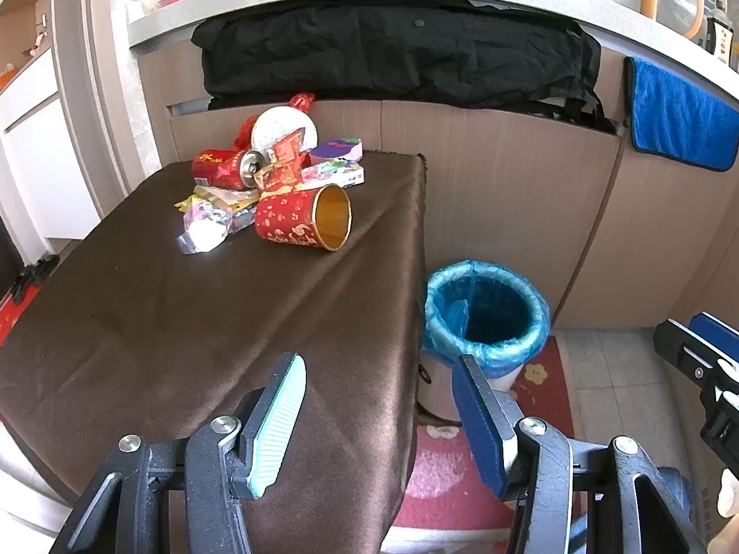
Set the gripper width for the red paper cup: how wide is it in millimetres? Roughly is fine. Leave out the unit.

53

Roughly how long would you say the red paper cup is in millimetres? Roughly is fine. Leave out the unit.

99

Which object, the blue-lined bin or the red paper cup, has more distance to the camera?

blue-lined bin

